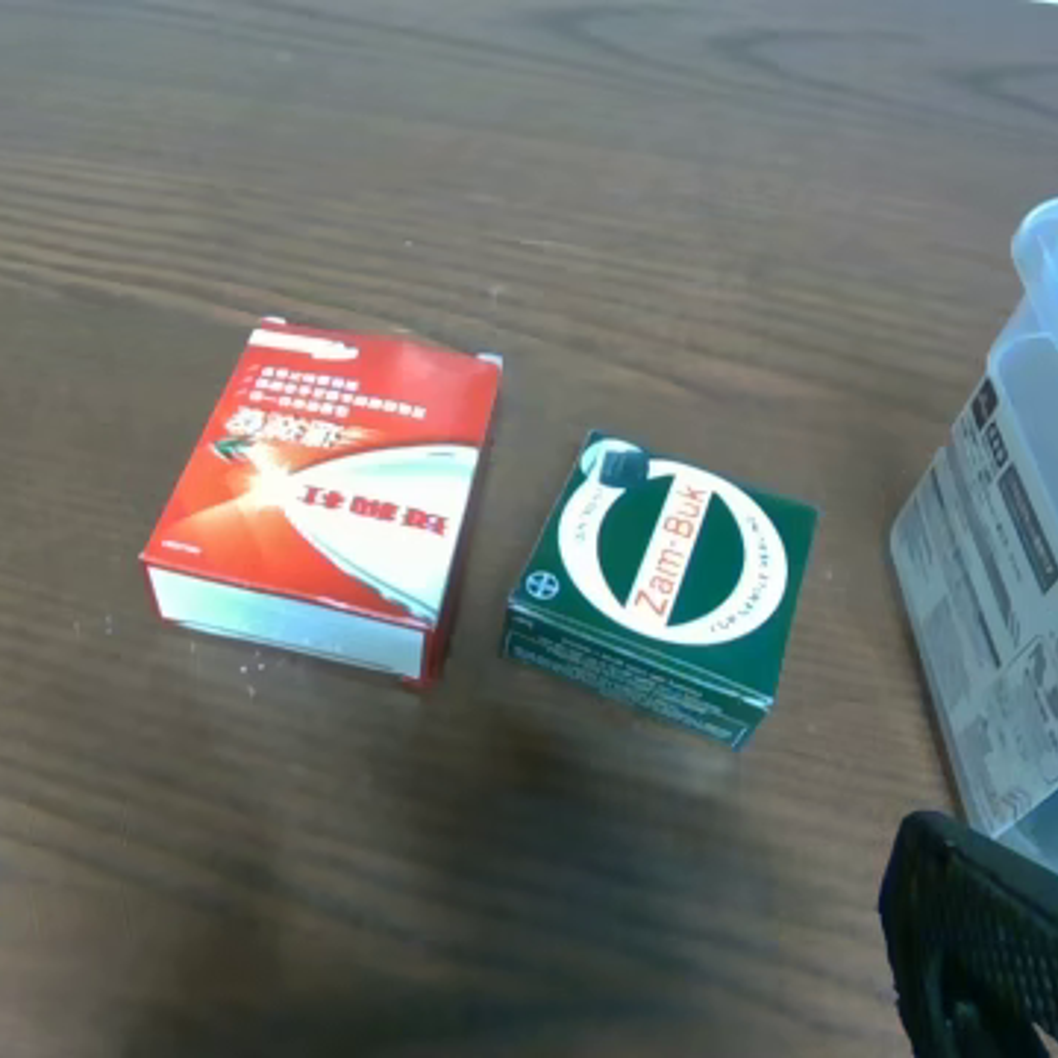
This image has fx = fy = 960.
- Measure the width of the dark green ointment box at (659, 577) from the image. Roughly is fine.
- The real width of the dark green ointment box at (659, 577) is roughly 61 mm.
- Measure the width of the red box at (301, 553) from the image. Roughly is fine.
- The real width of the red box at (301, 553) is roughly 69 mm.
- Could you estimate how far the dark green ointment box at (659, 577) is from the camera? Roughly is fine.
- The dark green ointment box at (659, 577) appears at a camera distance of 227 mm.
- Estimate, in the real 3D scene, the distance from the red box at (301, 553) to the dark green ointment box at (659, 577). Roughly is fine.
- The red box at (301, 553) and the dark green ointment box at (659, 577) are 85 mm apart.
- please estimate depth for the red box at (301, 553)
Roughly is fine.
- In camera coordinates, the red box at (301, 553) has a depth of 223 mm.
